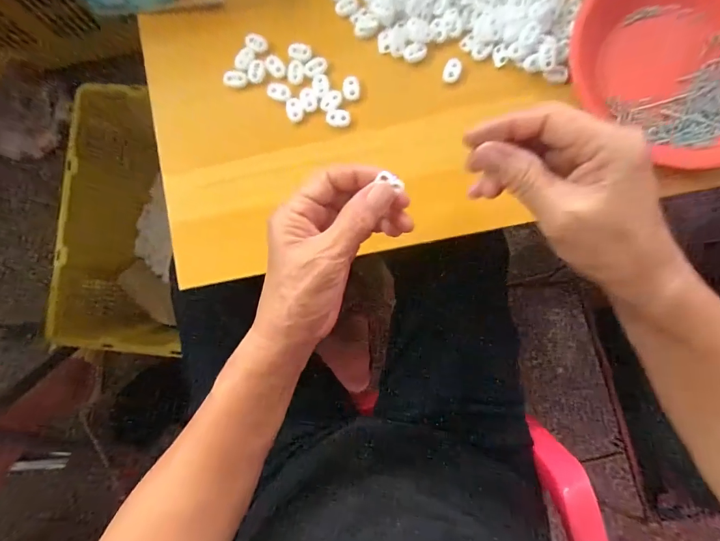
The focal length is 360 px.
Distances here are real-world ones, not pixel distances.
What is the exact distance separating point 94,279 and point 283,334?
25.18 inches

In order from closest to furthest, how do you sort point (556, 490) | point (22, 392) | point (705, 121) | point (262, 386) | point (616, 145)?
point (616, 145) → point (262, 386) → point (705, 121) → point (556, 490) → point (22, 392)

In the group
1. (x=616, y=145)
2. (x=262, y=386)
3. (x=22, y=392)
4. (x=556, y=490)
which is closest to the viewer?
(x=616, y=145)

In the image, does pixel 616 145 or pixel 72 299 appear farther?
pixel 72 299

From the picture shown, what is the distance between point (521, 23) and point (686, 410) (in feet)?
1.139

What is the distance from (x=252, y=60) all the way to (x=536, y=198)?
29.4cm

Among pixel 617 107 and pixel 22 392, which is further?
pixel 22 392

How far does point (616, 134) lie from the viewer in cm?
18.8

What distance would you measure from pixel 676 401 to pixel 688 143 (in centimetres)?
22.5

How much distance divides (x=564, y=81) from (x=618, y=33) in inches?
2.69

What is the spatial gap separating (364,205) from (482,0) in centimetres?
26.0

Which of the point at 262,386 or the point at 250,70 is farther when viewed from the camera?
the point at 250,70

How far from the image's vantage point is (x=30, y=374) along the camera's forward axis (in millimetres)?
613

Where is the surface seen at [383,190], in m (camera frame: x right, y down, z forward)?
(0.015, -0.051, 0.229)

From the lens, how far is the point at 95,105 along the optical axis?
2.241 feet

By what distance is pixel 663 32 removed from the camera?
340 mm

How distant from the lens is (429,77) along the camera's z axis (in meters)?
0.347

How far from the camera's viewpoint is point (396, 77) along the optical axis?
1.132 ft

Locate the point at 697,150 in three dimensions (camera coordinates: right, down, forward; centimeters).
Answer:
(29.6, -10.5, 31.8)

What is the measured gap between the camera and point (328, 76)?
0.343 metres

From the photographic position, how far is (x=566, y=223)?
0.660ft

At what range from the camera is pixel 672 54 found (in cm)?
33.8

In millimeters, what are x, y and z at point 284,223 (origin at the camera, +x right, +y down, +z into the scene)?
(-48, -30, 233)
